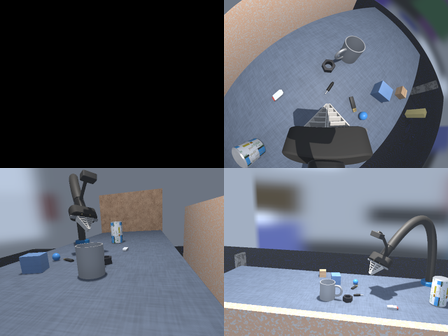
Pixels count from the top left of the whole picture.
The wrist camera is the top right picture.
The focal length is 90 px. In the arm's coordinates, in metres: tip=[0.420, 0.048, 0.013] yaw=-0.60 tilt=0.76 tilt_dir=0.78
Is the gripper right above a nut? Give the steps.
Nut: pixel (329, 63)
Where the gripper would land if lowered straight down: (324, 106)
Gap right in the image ≈ 0.017 m
Gap up in the image ≈ 0.142 m
Image right, in the arm's axes = (cos(yaw), sin(yaw)) = (cos(-0.60), sin(-0.60)) = (0.825, -0.565)
Image up, in the arm's axes = (-sin(yaw), cos(yaw)) = (0.565, 0.825)
Move = gap right · image right + gap up · image up = 0.017 · (0.825, -0.565) + 0.142 · (0.565, 0.825) = (0.094, 0.108) m
New position = tip + move = (0.420, 0.048) + (0.094, 0.108) = (0.514, 0.156) m
Distance to move = √(0.094² + 0.108²) = 0.143 m
Lined up (within 0.02 m)? 0.143 ≥ 0.02, so no
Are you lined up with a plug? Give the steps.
Plug: pixel (329, 87)
Where the gripper would land if lowered straight down: (324, 106)
Gap right in the image ≈ 0.015 m
Gap up in the image ≈ 0.059 m
Image right, in the arm's axes = (cos(yaw), sin(yaw)) = (cos(-0.60), sin(-0.60)) = (0.825, -0.565)
Image up, in the arm's axes = (-sin(yaw), cos(yaw)) = (0.565, 0.825)
Move = gap right · image right + gap up · image up = 0.015 · (0.825, -0.565) + 0.059 · (0.565, 0.825) = (0.046, 0.040) m
New position = tip + move = (0.420, 0.048) + (0.046, 0.040) = (0.466, 0.088) m
Distance to move = √(0.046² + 0.040²) = 0.061 m
Lined up (within 0.02 m)? 0.061 ≥ 0.02, so no
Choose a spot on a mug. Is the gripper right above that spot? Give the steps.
Mug: pixel (349, 53)
Where the gripper would land if lowered straight down: (324, 106)
Gap right in the image ≈ 0.070 m
Gap up in the image ≈ 0.156 m
Image right, in the arm's axes = (cos(yaw), sin(yaw)) = (cos(-0.60), sin(-0.60)) = (0.825, -0.565)
Image up, in the arm's axes = (-sin(yaw), cos(yaw)) = (0.565, 0.825)
Move = gap right · image right + gap up · image up = 0.070 · (0.825, -0.565) + 0.156 · (0.565, 0.825) = (0.146, 0.089) m
New position = tip + move = (0.420, 0.048) + (0.146, 0.089) = (0.566, 0.137) m
Distance to move = √(0.146² + 0.089²) = 0.171 m
Lined up (within 0.02 m)? 0.171 ≥ 0.02, so no
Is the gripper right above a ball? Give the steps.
Ball: pixel (363, 115)
Where the gripper would land if lowered straight down: (324, 106)
Gap right in the image ≈ 0.114 m
Gap up in the image ≈ -0.034 m
Image right, in the arm's axes = (cos(yaw), sin(yaw)) = (cos(-0.60), sin(-0.60)) = (0.825, -0.565)
Image up, in the arm's axes = (-sin(yaw), cos(yaw)) = (0.565, 0.825)
Move = gap right · image right + gap up · image up = 0.114 · (0.825, -0.565) + (-0.034) · (0.565, 0.825) = (0.075, -0.092) m
New position = tip + move = (0.420, 0.048) + (0.075, -0.092) = (0.495, -0.044) m
Distance to move = √(0.075² + (-0.092)²) = 0.119 m
Lined up (within 0.02 m)? 0.119 ≥ 0.02, so no
